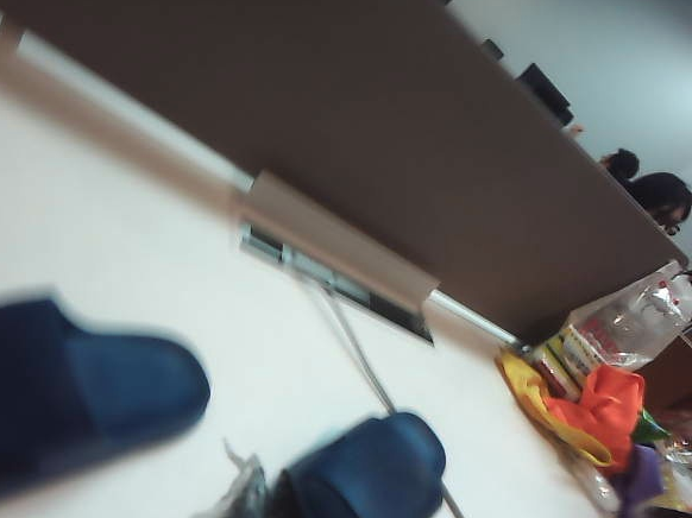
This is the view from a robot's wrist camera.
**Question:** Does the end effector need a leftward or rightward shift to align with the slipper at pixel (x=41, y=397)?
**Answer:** left

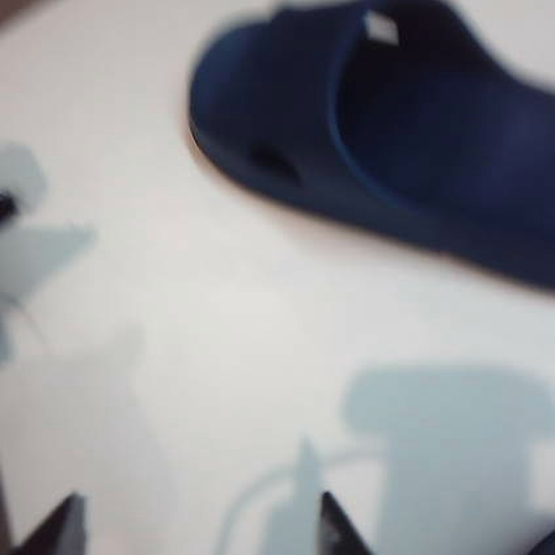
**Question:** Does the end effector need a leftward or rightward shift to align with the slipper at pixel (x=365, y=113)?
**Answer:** right

